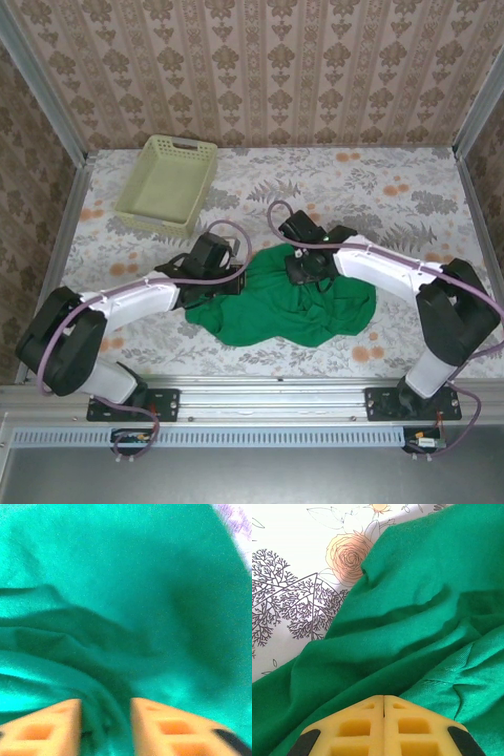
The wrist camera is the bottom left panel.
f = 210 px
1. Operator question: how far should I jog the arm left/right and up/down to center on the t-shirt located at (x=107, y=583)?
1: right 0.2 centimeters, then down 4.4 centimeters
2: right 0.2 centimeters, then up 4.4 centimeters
2
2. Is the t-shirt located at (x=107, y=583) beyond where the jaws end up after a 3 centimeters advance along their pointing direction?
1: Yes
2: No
1
